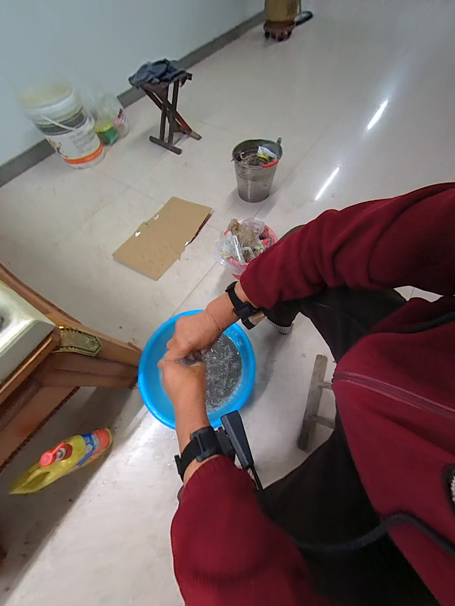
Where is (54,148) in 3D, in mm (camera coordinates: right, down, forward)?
(-1125, -1008, 1293)

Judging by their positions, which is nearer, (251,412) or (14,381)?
(14,381)

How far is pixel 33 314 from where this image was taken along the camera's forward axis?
375 mm

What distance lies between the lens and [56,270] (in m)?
1.02

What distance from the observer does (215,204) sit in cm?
114.9

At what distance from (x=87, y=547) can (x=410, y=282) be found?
1082 mm

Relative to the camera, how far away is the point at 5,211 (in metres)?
1.25

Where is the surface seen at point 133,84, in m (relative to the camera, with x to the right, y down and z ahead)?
(-0.577, -1.341, 1.219)

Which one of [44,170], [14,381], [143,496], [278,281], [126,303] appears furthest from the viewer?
[44,170]

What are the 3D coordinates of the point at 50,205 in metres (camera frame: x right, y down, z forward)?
(-1.087, -0.600, 1.217)

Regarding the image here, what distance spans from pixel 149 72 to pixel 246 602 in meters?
1.91

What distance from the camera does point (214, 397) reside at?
2.312 ft

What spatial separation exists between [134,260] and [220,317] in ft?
2.61

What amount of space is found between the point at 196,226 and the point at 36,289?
2.735ft

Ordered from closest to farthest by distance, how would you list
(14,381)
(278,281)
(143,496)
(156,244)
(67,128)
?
(278,281), (14,381), (143,496), (156,244), (67,128)

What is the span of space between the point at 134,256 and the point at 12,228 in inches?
33.18

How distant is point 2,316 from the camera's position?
0.36 m

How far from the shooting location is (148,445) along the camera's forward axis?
0.70 m

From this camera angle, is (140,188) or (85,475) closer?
(85,475)

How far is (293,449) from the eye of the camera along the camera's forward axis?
64.4 centimetres

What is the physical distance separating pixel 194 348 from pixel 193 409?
11.8 cm

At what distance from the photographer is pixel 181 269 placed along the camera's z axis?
3.171 ft

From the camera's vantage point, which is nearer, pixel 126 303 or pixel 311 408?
pixel 311 408
